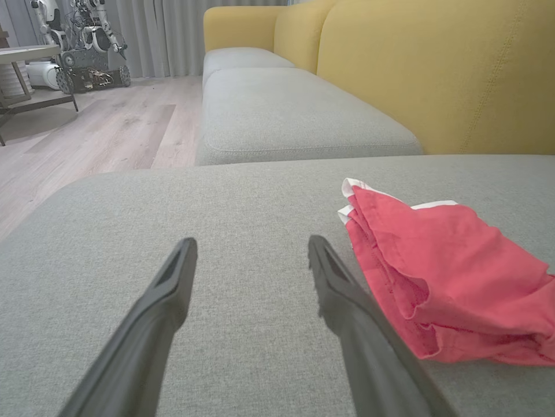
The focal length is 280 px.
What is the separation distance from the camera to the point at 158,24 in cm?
308.2

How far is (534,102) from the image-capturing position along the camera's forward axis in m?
0.634

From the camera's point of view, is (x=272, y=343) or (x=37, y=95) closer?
(x=272, y=343)

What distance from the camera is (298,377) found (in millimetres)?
195

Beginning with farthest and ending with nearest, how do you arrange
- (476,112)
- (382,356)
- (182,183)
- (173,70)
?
(173,70)
(476,112)
(182,183)
(382,356)

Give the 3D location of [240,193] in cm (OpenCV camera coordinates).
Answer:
(-5.1, -2.0, 38.5)

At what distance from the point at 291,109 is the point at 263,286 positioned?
2.077ft

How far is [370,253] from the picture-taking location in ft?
0.775

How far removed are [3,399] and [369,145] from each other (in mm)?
719

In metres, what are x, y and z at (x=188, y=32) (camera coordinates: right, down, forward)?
(-1.020, -2.018, 3.193)

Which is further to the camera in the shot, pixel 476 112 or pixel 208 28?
pixel 208 28

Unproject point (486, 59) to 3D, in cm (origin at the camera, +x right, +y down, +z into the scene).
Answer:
(42.9, -30.5, 61.4)

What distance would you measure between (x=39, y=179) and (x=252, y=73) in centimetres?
107.5

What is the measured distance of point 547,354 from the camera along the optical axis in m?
0.185

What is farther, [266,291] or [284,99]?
[284,99]

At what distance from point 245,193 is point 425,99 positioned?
0.634 meters

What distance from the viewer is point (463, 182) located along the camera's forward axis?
0.429 metres

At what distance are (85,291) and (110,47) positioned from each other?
133.98 inches

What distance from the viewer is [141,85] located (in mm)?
2878

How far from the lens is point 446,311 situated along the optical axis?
18.2 centimetres

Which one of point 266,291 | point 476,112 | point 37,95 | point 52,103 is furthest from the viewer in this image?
point 37,95

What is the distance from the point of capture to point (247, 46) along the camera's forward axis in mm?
2617

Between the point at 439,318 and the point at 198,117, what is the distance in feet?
6.673
